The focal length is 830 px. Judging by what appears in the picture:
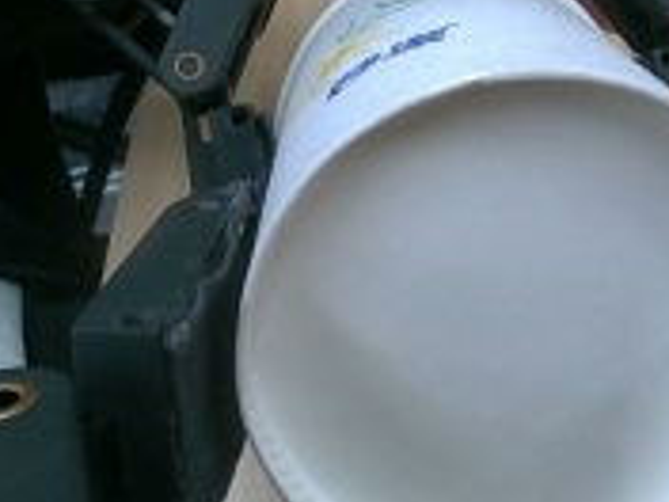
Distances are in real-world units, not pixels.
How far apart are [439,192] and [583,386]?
0.023 meters

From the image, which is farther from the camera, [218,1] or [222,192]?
[218,1]

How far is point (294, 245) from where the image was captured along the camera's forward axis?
0.242ft

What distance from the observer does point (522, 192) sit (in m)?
0.071

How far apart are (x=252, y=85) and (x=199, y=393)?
0.317 metres

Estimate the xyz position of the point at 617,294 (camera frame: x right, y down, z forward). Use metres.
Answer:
(0.026, 0.004, 0.073)

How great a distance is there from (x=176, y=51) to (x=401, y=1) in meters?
0.051

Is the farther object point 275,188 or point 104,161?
point 104,161

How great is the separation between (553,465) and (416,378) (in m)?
0.016

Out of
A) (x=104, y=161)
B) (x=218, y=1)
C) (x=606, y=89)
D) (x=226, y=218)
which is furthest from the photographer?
(x=104, y=161)

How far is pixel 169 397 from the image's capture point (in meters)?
0.071

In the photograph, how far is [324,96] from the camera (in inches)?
3.35

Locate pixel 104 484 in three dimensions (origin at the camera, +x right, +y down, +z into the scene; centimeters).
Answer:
(-1.9, 2.0, 7.3)

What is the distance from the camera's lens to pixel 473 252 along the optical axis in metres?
0.073

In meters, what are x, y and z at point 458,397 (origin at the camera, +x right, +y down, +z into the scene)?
(0.012, 0.013, 0.077)

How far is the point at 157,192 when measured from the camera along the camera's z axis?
35.2 cm

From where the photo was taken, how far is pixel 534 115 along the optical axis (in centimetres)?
6.8

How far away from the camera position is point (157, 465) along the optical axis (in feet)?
0.238

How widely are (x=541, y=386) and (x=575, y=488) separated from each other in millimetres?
11

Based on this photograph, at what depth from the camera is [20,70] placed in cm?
38.5

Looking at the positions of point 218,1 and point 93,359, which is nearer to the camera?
point 93,359

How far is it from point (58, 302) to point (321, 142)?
347 millimetres

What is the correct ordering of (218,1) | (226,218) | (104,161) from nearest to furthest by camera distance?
(226,218)
(218,1)
(104,161)
